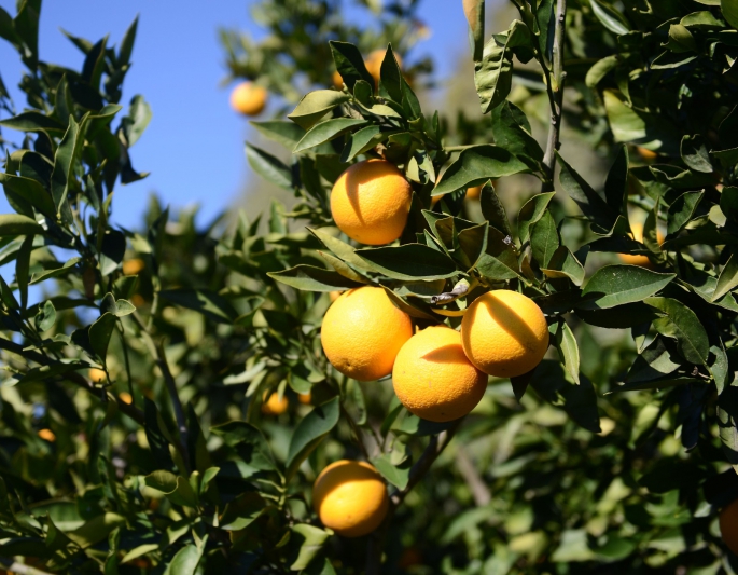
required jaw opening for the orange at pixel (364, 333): 73mm
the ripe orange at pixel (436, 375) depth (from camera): 752mm
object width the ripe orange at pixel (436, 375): 71mm
